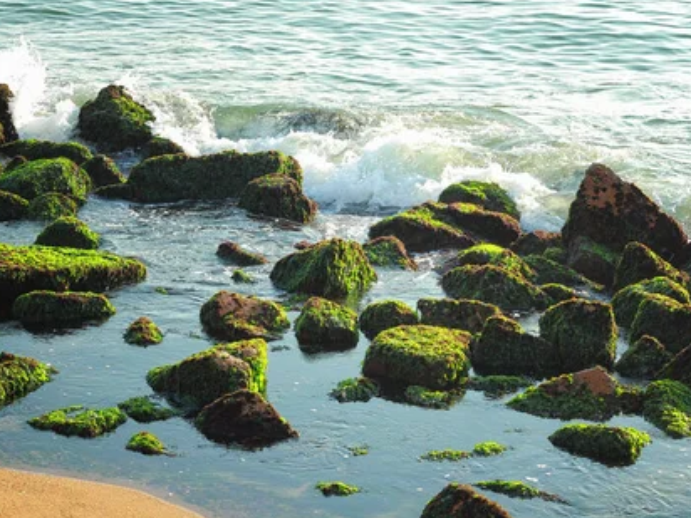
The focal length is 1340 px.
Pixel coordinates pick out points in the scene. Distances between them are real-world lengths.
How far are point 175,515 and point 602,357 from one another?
18.4 feet

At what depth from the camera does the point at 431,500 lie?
10893mm

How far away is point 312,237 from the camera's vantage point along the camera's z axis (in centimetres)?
1921

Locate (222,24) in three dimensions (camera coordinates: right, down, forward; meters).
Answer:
(-2.92, -5.55, 31.82)

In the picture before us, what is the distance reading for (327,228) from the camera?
1994 cm

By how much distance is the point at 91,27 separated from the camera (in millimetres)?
31692

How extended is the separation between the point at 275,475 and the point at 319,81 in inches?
662

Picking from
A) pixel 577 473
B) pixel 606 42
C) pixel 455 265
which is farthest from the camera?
pixel 606 42

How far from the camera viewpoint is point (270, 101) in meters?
26.2

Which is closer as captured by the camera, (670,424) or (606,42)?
(670,424)

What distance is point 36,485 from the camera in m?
11.3

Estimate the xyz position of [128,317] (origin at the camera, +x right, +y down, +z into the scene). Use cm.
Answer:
(-249, 67, 1538)

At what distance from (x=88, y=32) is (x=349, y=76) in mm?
7124

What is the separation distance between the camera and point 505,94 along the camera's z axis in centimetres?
2683

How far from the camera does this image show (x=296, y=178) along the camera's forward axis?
833 inches

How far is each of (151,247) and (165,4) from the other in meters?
16.4

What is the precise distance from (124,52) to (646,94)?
37.1 feet

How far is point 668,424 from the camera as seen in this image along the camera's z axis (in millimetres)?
12877

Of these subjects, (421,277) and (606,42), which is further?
(606,42)

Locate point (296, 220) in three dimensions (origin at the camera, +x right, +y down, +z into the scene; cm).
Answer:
(-74, -57, 1996)

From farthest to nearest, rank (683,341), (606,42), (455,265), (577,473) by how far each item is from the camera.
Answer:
1. (606,42)
2. (455,265)
3. (683,341)
4. (577,473)

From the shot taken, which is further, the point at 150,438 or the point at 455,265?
the point at 455,265

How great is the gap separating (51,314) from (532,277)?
20.2 feet
